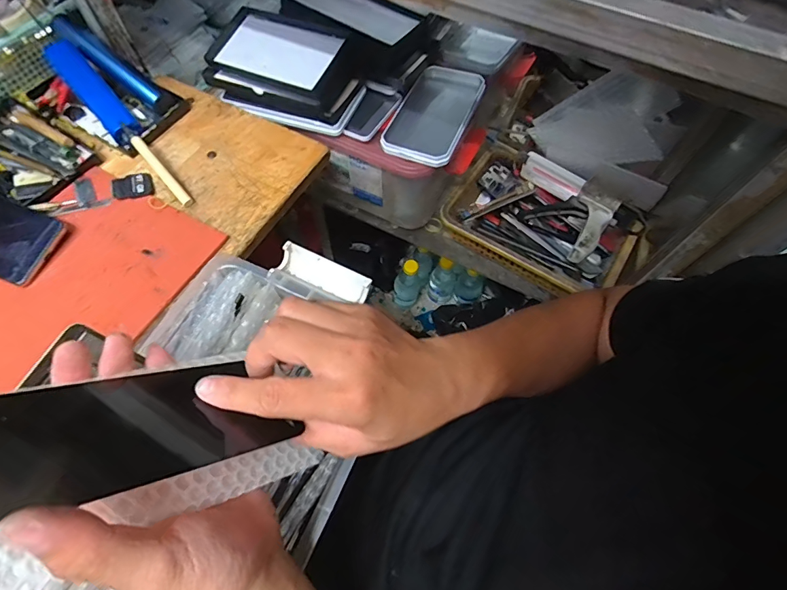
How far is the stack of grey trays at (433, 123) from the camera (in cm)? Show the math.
Opposite edges: (454, 68), (409, 161)
Real size ≈ 14.3 cm
Size in pixels = √((454 - 409)² + (161 - 68)²) = 103 px
Focal length ≈ 420 px
Depth = focal length · real size / size in pixels = 420 · 14.3 / 103 = 58.3 cm
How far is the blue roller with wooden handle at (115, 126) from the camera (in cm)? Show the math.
Opposite edges: (51, 43), (190, 204)
Real size ≈ 24.7 cm
Size in pixels = √((190 - 51)² + (204 - 43)²) = 213 px
Depth = focal length · real size / size in pixels = 420 · 24.7 / 213 = 48.7 cm
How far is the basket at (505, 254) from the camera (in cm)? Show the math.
Opposite edges: (493, 143), (568, 294)
Real size ≈ 25.3 cm
Size in pixels = √((568 - 493)² + (294 - 143)²) = 169 px
Depth = focal length · real size / size in pixels = 420 · 25.3 / 169 = 62.9 cm
